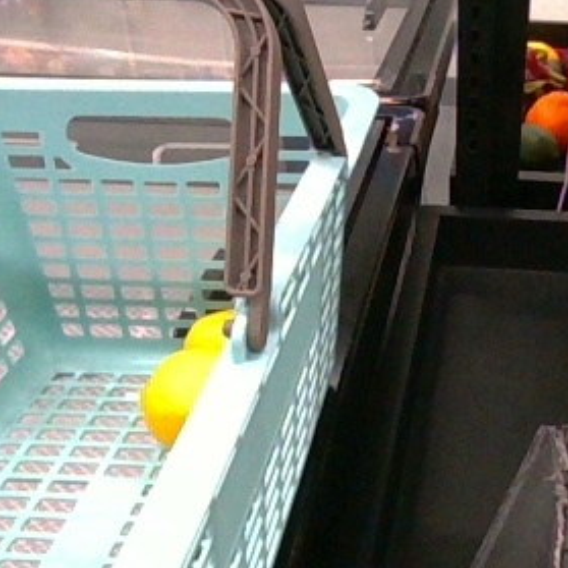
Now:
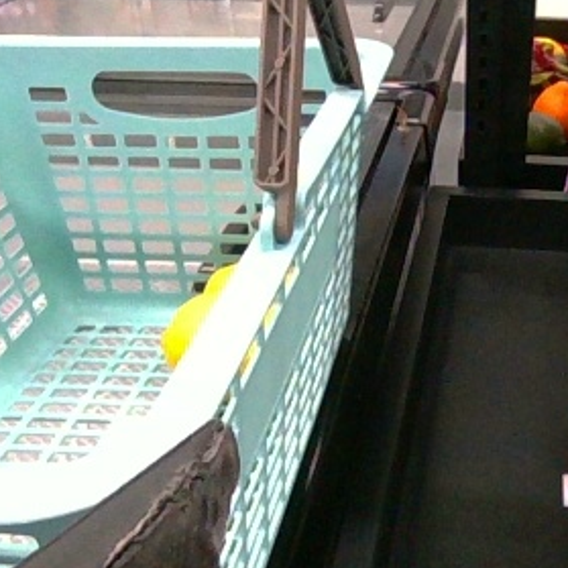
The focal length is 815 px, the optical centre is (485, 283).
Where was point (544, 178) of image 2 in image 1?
[537, 195]
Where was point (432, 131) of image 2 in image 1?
[423, 148]
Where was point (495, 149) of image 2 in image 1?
[487, 167]
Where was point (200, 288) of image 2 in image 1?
[181, 334]
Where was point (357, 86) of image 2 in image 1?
[339, 152]
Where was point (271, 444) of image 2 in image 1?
[250, 531]
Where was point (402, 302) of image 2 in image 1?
[391, 333]
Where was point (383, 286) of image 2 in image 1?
[372, 321]
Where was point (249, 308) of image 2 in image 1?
[219, 431]
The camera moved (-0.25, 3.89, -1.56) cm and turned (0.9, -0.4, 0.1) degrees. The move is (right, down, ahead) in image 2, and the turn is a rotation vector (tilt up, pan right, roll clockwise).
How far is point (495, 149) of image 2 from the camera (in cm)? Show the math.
Same point in image 1: (487, 167)
Lens distortion: small
Without the rotation = (487, 167) rotated by (-0.9, 0.4, -0.1) degrees = (492, 180)
Shift in y = 180 - 149 = 31 px
Pixels from centre = 180 - 283 = -103 px
Depth = (focal length * move down - pixels from centre * move ahead) / shift = (815 * 3.89 - (-103) * (-1.56)) / 31 = (3170.35 - 160.68) / 31 = 3009.67 / 31 = 97.1 cm
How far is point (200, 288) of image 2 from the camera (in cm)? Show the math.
Same point in image 1: (181, 334)
Lens distortion: small
Without the rotation = (181, 334) rotated by (-0.9, 0.4, -0.1) degrees = (187, 347)
Shift in y = 347 - 288 = 59 px
Pixels from centre = 347 - 283 = 64 px
Depth = (focal length * move down - pixels from centre * move ahead) / shift = (815 * 3.89 - 64 * (-1.56)) / 59 = (3170.35 - (-99.84)) / 59 = 3270.19 / 59 = 55.4 cm
